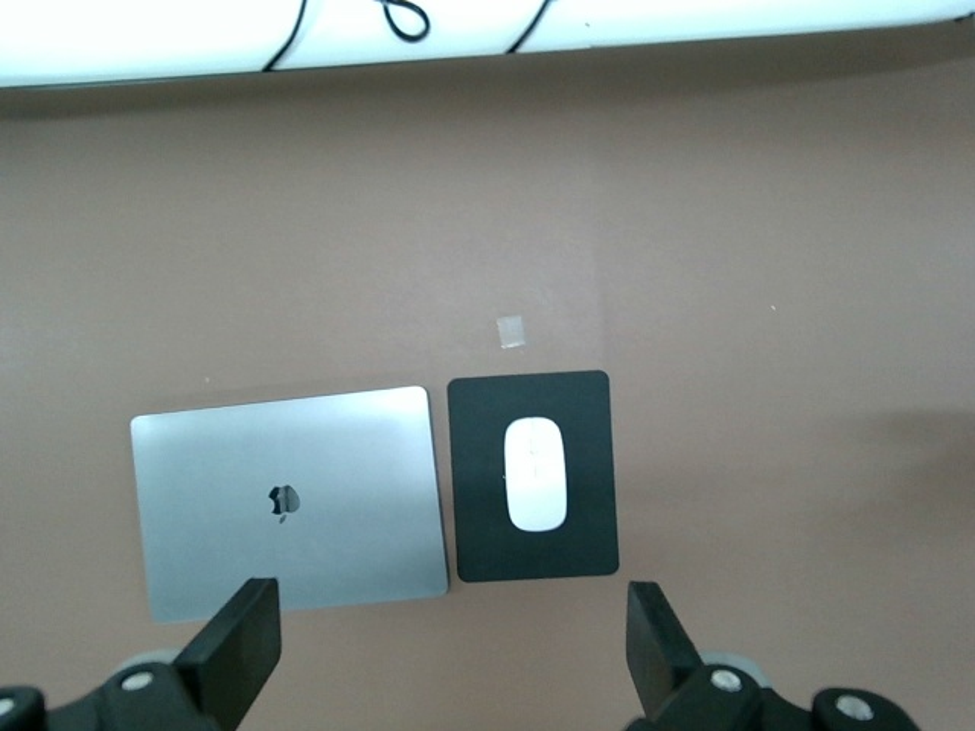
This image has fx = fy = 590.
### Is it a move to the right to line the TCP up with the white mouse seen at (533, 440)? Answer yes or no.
yes

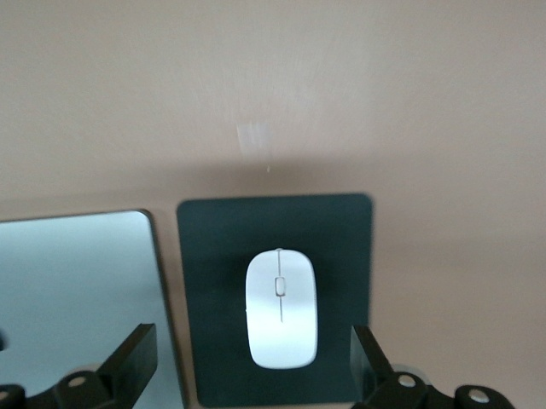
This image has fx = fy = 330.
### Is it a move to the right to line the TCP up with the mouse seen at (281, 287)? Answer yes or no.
yes

